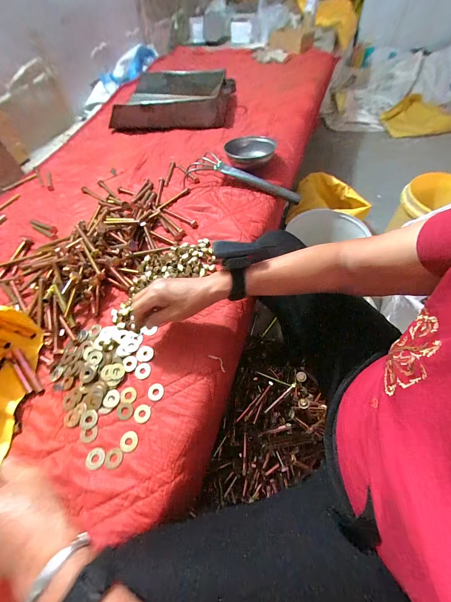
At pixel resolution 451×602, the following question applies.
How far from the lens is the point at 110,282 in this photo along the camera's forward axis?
1.655 feet

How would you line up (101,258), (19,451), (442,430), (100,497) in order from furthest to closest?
(101,258) > (19,451) > (100,497) > (442,430)

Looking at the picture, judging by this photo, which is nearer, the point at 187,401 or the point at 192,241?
the point at 187,401

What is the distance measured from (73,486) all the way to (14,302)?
13.92 inches

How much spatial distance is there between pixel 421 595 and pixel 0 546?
1.071 feet

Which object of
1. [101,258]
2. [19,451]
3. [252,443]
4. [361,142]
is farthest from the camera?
[361,142]

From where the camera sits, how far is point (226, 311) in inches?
18.35

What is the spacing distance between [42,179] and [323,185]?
104.1cm

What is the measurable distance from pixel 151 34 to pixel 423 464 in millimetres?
1534

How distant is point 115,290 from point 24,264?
22.0 centimetres

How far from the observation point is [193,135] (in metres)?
0.859

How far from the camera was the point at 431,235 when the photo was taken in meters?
0.256

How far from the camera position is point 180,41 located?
1.352m

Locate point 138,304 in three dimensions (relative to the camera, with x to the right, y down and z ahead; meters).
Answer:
(-0.125, 0.006, 0.363)

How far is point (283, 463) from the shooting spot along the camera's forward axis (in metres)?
0.548

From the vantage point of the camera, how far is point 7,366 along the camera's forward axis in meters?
0.416

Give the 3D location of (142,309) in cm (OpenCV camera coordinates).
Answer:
(-12.1, 1.3, 37.0)

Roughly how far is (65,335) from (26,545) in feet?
0.976

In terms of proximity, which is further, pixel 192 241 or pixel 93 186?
pixel 93 186

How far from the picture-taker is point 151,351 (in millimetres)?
427

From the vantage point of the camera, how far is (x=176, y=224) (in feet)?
1.953

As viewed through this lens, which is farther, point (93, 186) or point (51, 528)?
point (93, 186)

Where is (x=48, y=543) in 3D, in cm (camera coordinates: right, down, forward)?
(-14.9, 20.3, 21.3)
